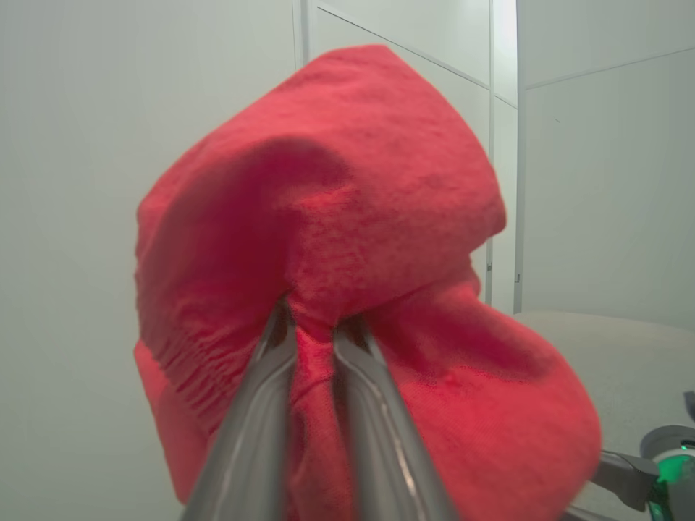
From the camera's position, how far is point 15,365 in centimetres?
44.8

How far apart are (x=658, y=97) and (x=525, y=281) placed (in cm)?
69.6

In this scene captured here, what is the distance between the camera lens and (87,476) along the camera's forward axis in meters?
0.529

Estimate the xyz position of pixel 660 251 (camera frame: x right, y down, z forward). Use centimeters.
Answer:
(93.1, -2.7, 108.4)

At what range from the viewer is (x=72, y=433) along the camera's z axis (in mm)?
509

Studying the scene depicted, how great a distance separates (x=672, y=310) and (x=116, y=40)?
60.15 inches

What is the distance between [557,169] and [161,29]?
1251 mm

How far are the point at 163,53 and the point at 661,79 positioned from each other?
1.312 metres

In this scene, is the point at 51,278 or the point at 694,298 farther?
the point at 694,298

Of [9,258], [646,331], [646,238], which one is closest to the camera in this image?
[9,258]

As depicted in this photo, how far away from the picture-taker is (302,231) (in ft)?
0.253

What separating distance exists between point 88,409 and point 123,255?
25.2cm

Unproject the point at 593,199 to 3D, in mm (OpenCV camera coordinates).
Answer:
(800, -200, 1187)

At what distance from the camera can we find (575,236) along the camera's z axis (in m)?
1.240

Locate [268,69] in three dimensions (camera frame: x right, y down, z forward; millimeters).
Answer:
(-168, -410, 728)

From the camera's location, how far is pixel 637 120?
1.075m

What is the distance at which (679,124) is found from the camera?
1006mm

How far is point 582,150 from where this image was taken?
118.7cm

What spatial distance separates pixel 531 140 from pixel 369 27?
69.1 centimetres

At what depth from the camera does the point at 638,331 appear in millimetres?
937

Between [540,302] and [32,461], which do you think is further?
[540,302]

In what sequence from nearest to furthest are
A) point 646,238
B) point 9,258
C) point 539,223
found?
point 9,258 < point 646,238 < point 539,223

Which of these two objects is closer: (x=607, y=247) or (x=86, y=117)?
(x=86, y=117)
